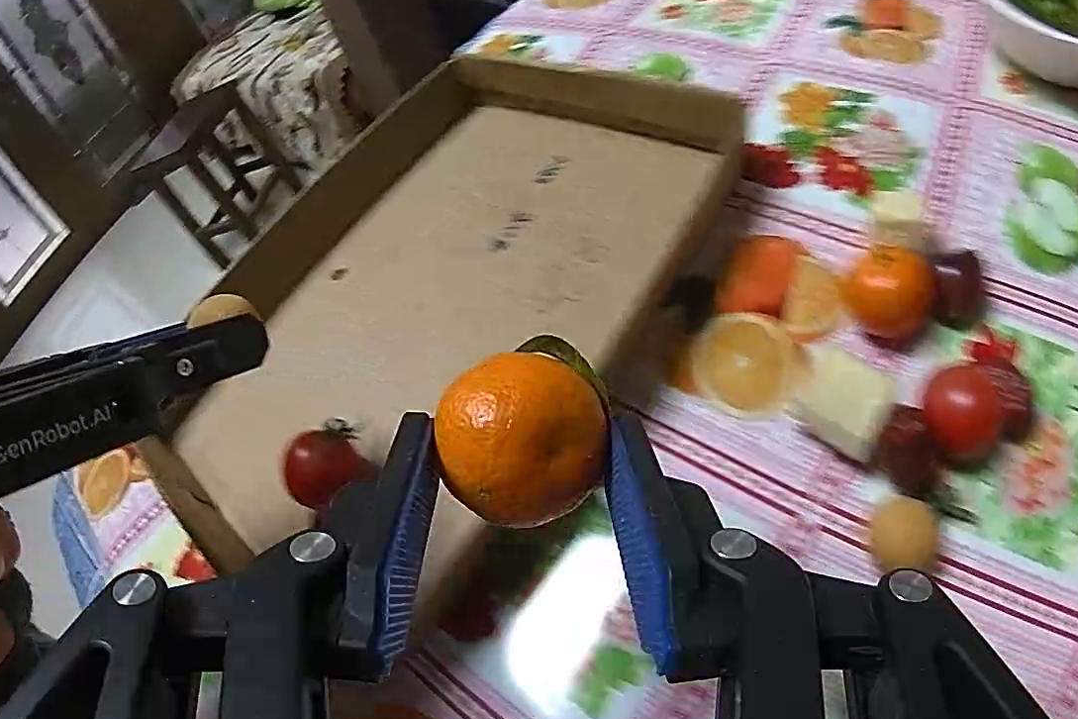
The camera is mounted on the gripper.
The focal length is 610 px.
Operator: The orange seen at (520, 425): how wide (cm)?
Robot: The orange seen at (520, 425): about 3.2 cm.
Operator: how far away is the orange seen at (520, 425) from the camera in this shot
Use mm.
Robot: Approximately 107 mm.
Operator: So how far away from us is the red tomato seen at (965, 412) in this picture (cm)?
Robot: Depth: 15.7 cm.
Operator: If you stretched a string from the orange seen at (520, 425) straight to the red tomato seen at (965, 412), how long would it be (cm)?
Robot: My estimate is 15.6 cm.
